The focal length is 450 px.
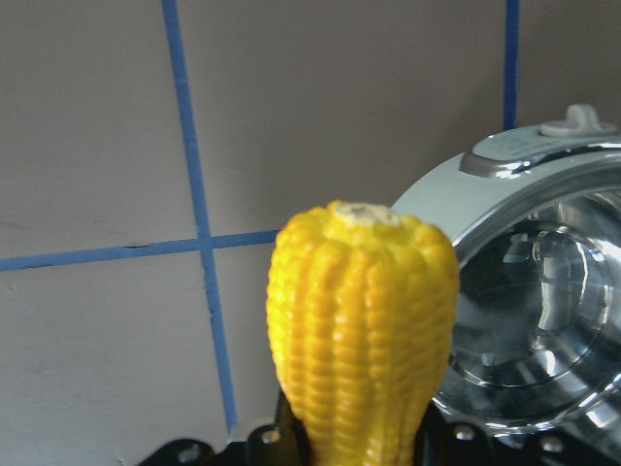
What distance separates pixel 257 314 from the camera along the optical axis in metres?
0.373

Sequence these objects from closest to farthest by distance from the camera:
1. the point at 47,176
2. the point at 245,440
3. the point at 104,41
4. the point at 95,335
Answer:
the point at 245,440 → the point at 104,41 → the point at 47,176 → the point at 95,335

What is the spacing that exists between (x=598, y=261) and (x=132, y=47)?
14.64 inches

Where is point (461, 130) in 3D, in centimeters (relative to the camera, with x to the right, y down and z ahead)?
(11.2, -7.8, 34.3)

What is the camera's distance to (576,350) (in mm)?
350

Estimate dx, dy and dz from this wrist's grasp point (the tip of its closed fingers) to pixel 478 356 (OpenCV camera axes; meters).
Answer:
(0.115, 0.038, 0.187)

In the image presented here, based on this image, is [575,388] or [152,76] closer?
[152,76]

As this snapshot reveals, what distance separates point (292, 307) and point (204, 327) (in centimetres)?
28.6

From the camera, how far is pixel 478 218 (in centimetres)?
24.7

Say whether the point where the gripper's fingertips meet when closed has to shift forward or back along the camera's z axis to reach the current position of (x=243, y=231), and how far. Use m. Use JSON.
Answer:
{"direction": "forward", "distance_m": 0.195}

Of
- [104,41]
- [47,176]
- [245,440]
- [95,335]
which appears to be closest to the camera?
[245,440]

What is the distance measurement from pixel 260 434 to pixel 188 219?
260mm

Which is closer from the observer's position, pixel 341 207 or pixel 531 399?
pixel 341 207

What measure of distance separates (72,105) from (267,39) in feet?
0.492

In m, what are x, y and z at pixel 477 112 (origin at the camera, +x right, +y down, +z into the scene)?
(0.123, -0.091, 0.340)

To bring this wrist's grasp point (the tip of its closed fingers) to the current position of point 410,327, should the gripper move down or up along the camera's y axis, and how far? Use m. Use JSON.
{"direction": "up", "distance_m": 0.036}

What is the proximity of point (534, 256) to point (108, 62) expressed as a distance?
0.341 metres

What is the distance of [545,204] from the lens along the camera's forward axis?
240 mm

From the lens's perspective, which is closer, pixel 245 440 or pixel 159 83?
pixel 245 440

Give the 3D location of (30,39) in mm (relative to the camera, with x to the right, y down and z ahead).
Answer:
(-200, -136, 314)

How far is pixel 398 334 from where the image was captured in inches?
4.11

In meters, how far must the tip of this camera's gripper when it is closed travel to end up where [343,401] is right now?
0.053

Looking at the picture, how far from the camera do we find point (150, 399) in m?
0.389

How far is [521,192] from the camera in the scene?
0.792 ft

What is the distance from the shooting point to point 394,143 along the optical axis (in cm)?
34.3

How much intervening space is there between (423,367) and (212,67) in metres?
0.280

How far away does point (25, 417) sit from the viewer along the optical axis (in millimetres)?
388
